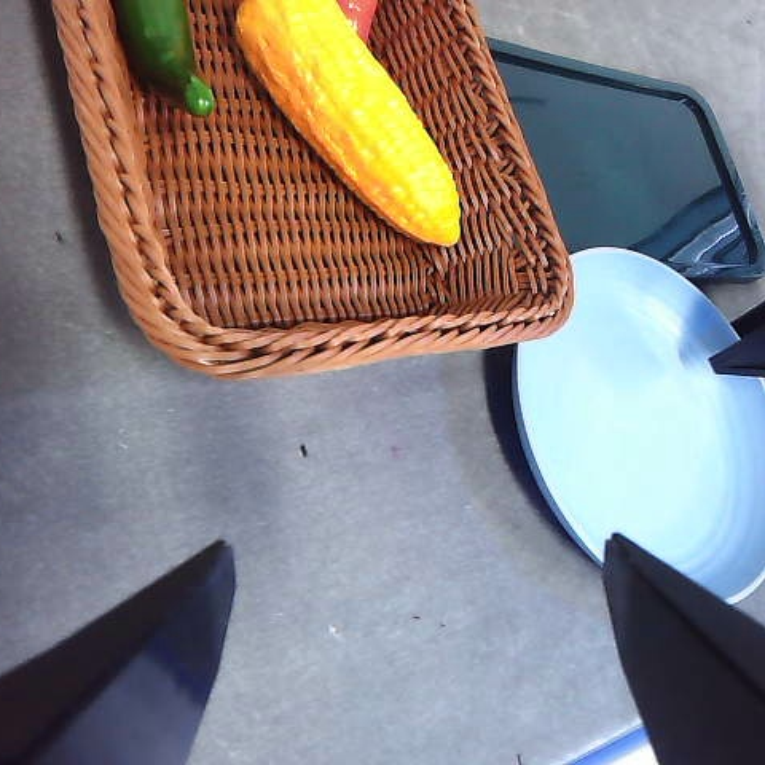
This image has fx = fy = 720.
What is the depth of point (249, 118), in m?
0.329
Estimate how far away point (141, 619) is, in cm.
9.3
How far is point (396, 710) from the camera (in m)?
0.285
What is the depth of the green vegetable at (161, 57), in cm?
27.9
